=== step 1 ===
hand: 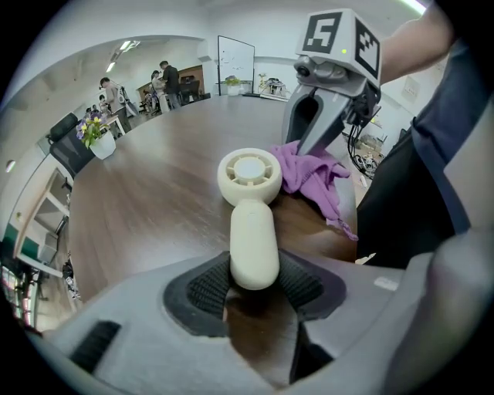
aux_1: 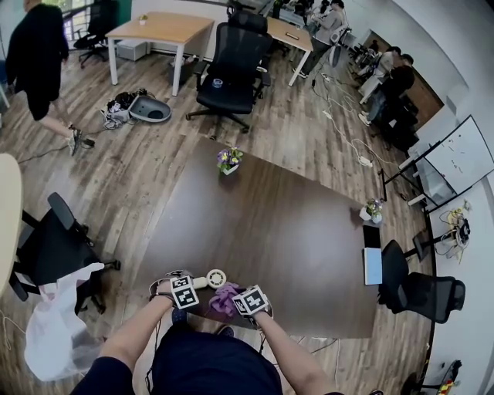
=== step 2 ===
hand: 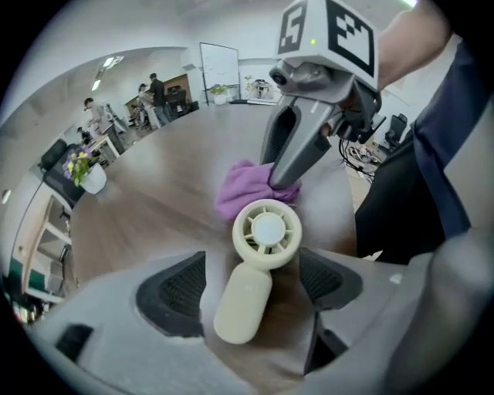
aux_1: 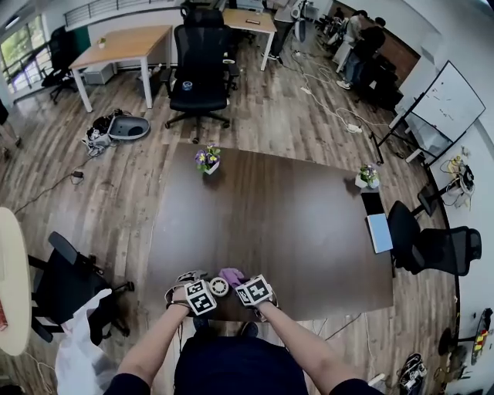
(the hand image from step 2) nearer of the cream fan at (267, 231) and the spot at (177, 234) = the cream fan at (267, 231)
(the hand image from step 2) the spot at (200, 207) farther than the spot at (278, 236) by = 8.1 cm
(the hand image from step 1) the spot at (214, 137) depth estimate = 25.6 cm
